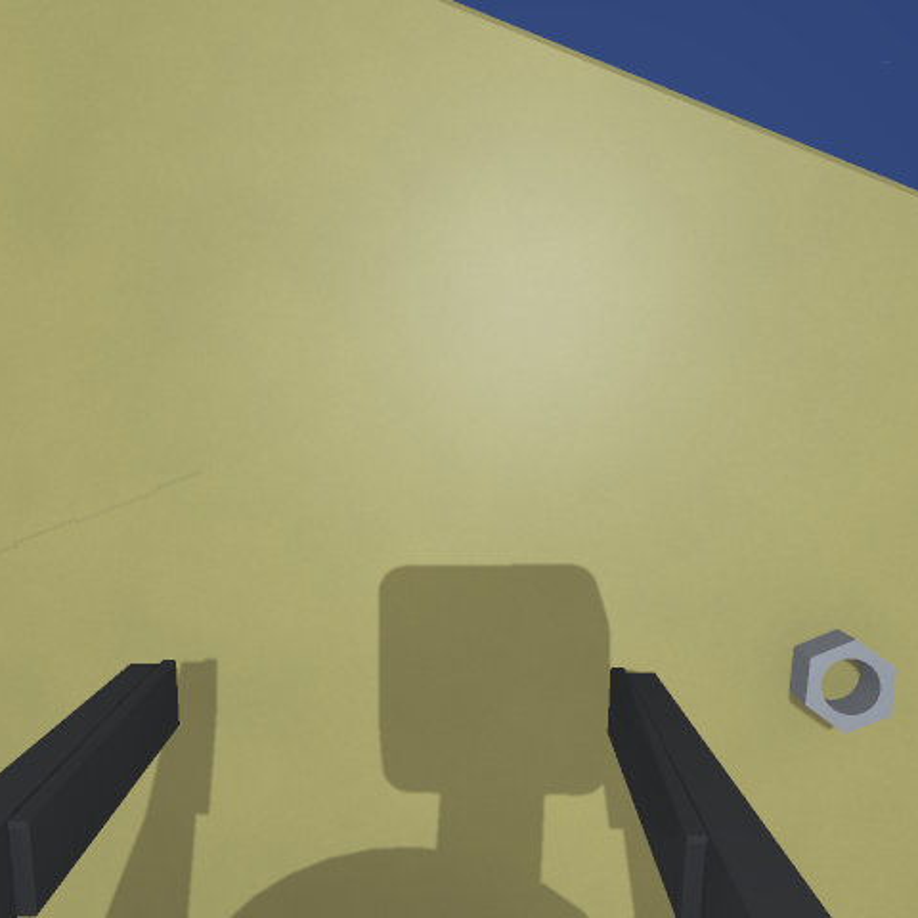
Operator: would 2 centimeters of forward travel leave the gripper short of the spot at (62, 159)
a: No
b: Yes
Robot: b
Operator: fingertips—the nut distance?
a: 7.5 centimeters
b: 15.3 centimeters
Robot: a
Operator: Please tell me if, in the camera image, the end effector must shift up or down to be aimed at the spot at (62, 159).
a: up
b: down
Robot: a
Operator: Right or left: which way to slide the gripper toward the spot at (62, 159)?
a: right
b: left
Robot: b
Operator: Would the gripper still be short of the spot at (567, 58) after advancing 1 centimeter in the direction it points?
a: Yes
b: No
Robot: a
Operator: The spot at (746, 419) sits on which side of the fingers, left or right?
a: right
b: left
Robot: a
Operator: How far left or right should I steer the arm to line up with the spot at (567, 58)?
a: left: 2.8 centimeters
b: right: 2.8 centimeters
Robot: b
